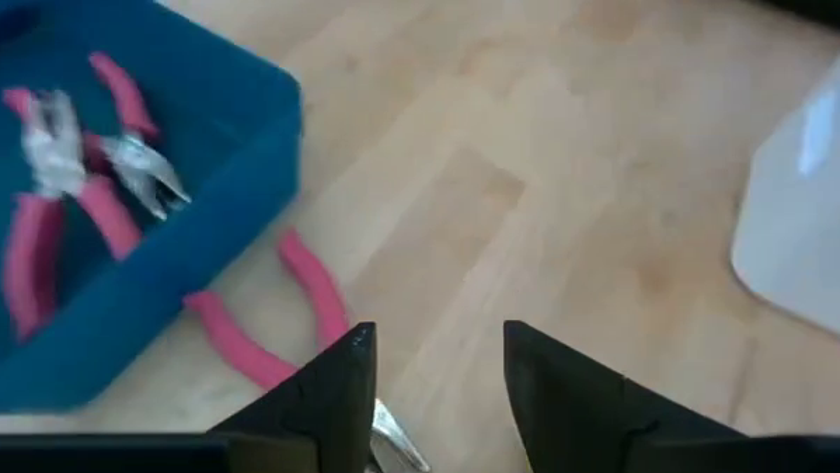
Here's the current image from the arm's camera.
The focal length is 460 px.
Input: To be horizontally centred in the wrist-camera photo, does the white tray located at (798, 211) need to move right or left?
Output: left
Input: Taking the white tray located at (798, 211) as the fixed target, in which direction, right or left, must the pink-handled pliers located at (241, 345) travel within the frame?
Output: right
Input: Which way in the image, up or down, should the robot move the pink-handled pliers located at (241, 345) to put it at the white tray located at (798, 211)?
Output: up
